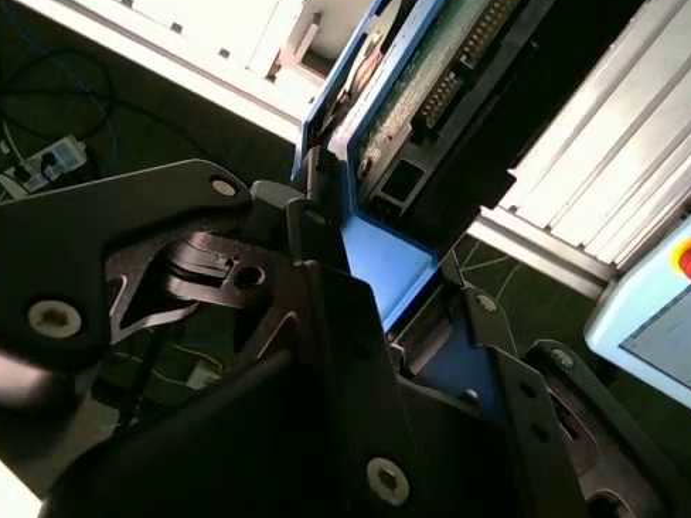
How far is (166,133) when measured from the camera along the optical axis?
1.314 meters

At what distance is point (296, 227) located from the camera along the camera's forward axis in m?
0.110

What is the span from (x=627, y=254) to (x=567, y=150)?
0.423 ft

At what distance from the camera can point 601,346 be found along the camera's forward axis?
54.1 cm

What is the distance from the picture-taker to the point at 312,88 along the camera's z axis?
1.457 feet

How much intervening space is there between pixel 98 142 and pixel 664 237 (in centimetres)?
123.0

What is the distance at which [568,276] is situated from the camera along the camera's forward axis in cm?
54.1

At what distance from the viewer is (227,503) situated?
61mm

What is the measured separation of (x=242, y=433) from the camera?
0.230 ft

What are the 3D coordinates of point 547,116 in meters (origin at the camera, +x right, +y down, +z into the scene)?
(0.042, -0.029, 0.116)

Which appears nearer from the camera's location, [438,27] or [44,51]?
[438,27]

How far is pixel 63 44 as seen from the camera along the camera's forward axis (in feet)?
3.950

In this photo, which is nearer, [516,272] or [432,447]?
[432,447]

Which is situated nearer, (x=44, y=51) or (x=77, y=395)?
(x=77, y=395)

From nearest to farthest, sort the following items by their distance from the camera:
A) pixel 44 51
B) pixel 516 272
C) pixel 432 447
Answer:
pixel 432 447 < pixel 44 51 < pixel 516 272

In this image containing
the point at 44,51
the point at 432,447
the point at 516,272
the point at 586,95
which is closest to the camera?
the point at 432,447

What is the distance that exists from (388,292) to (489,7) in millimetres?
64

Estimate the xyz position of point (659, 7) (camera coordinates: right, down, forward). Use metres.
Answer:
(0.233, -0.187, 0.417)

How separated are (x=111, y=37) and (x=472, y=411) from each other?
0.426 meters

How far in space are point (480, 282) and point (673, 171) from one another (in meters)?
1.095

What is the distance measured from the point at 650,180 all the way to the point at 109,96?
1164 millimetres

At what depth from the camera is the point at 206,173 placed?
4.28 inches

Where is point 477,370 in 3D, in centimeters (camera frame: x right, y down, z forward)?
(2.4, 2.1, 10.5)
